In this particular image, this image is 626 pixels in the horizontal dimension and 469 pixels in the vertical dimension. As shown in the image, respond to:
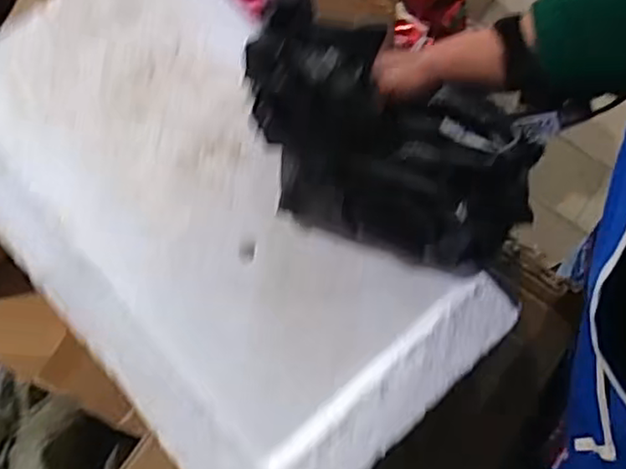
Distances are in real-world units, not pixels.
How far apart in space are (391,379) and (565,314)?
0.223 meters

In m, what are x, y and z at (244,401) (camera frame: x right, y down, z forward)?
(-0.053, 0.136, 0.586)

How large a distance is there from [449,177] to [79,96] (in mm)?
348

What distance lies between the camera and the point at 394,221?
53.6 centimetres

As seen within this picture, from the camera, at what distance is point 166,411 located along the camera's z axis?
0.591 m

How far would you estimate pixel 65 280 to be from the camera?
0.610m

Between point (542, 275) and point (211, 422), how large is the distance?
0.354 m

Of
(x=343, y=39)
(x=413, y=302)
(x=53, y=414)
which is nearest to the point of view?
(x=343, y=39)

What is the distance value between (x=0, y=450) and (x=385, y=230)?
1.841 feet

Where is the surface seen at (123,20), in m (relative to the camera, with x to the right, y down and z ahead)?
(-0.174, -0.201, 0.620)

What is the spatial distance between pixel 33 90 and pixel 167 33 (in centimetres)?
12.8

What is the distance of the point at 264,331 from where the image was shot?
596 millimetres

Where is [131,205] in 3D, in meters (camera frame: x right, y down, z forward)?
(-0.156, -0.029, 0.608)

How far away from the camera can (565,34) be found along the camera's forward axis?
48.8 centimetres

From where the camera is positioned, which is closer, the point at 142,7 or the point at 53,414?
the point at 142,7

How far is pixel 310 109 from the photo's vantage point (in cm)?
49.3

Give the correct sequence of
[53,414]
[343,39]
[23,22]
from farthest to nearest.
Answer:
[53,414] > [23,22] > [343,39]

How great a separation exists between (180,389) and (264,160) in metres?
0.204

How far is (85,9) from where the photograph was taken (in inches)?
24.29

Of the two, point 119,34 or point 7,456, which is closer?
point 119,34

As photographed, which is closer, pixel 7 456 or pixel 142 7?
pixel 142 7

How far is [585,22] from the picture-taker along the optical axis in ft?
1.557

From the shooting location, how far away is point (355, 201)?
1.739 feet
